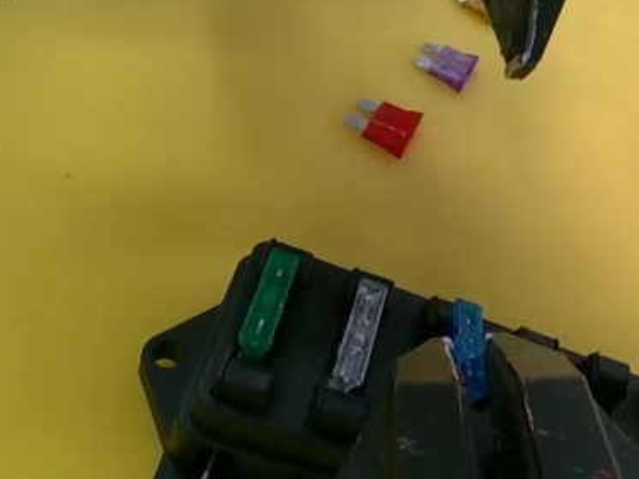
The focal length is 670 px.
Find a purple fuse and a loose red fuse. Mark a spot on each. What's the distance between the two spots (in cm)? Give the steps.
Purple fuse: pixel (449, 63), depth ≈ 22.1 cm
Loose red fuse: pixel (389, 126), depth ≈ 19.1 cm
Offset in the image plane ≈ 3.4 cm
Depth offset = 22.1 - 19.1 = 3.0 cm
Total distance = √(offset in the image plane² + depth offset²) = √(3.4² + 3.0²) = 4.5 cm
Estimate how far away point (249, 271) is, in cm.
12.4
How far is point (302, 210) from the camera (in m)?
0.168
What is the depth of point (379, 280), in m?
0.129
